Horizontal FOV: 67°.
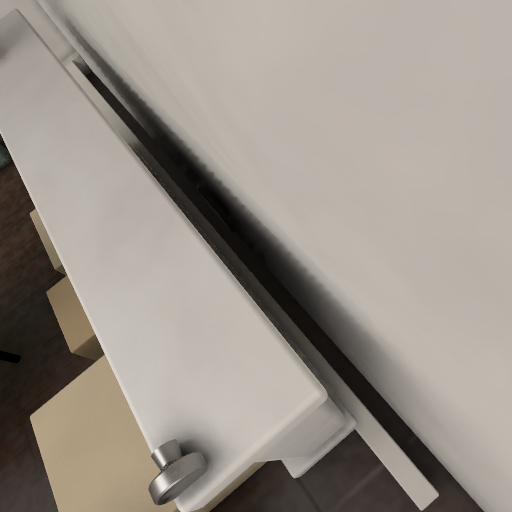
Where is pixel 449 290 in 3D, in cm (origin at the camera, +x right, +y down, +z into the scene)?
(11.3, 2.0, 22.4)

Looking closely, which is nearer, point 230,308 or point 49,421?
point 230,308

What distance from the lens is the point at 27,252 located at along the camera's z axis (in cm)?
188.9

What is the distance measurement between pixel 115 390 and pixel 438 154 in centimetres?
107.2

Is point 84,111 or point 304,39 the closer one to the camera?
point 304,39

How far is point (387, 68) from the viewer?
5.41 inches

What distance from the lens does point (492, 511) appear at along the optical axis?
0.818 m

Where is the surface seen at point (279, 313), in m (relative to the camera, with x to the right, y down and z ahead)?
(0.076, 0.185, 1.237)

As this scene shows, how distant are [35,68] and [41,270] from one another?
104.1cm

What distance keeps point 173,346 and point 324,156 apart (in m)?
0.405

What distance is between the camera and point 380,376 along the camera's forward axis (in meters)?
0.821

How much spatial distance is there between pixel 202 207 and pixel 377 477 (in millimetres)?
1178

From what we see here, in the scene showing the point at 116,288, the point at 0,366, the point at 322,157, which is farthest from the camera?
the point at 0,366

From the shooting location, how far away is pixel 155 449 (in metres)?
0.502

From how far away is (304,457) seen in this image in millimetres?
1029

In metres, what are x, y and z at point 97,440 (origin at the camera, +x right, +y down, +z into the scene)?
(-0.407, 0.474, 0.988)

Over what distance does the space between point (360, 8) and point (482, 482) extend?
777 millimetres

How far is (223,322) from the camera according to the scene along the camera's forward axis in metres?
0.552

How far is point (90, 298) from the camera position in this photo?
643 mm

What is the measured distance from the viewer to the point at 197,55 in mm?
319

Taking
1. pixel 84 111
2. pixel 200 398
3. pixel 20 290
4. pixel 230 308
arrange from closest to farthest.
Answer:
pixel 200 398
pixel 230 308
pixel 84 111
pixel 20 290

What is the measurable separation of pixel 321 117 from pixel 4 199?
240.6 cm

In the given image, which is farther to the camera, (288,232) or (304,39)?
(288,232)
